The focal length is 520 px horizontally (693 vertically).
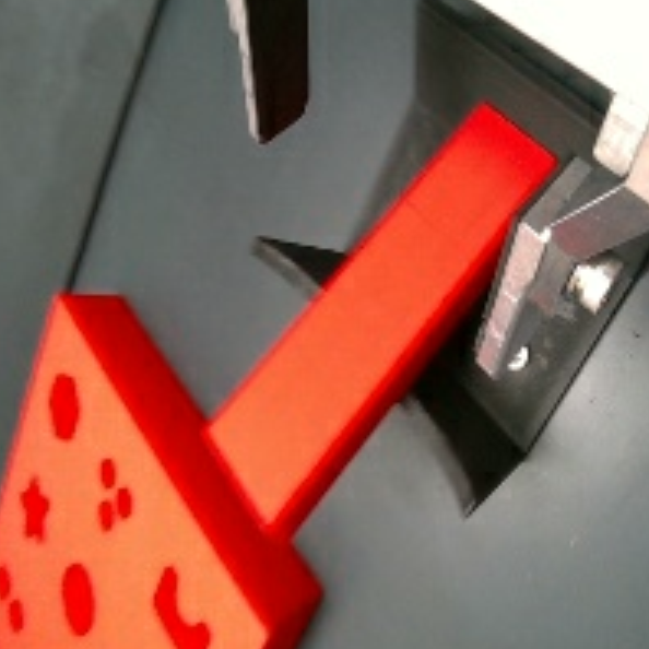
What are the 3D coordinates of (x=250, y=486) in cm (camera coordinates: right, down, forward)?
(-2.5, 4.1, 17.4)

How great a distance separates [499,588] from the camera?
236 millimetres

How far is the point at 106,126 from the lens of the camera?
386 mm

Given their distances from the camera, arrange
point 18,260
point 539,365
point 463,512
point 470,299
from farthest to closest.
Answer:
point 18,260 > point 539,365 > point 470,299 > point 463,512

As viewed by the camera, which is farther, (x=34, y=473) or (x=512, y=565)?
(x=34, y=473)

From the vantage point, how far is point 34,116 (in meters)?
0.38

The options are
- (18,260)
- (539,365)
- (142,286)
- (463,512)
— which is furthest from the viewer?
(18,260)

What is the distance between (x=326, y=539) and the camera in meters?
0.29

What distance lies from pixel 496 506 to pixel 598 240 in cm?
15.7

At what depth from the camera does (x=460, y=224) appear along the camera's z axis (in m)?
0.19

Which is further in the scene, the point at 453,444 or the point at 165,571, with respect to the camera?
the point at 165,571

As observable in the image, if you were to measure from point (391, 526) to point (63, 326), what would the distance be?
0.24 m

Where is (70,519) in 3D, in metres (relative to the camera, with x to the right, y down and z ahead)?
(-0.170, 0.098, 0.349)

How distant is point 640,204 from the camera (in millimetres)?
93

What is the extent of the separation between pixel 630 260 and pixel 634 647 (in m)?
0.12

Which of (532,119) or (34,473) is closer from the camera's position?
(532,119)

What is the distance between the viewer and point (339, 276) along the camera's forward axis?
0.20m

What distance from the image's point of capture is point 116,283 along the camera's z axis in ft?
1.32

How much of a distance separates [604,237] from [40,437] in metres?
0.38

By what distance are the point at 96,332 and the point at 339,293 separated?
0.724 ft

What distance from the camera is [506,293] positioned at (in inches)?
4.77

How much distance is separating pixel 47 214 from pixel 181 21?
0.515 ft

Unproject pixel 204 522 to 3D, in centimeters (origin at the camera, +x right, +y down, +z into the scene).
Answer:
(-6.5, 8.1, 28.2)
